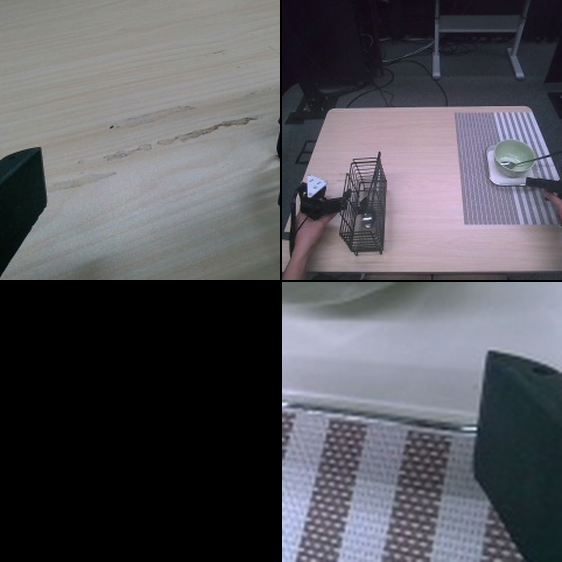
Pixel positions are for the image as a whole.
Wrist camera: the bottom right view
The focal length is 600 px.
**Question:** Ranking point (527,472) and point (469,327) by distance from the camera, which comes out farther?
**Answer:** point (469,327)

**Question:** If I'm looking through this camera, how far away is point (525,453)? Answer in centimetres.
**Answer:** 9

**Question:** From the camera, how far is point (412,434)? Answer in centimetres.
**Answer:** 16

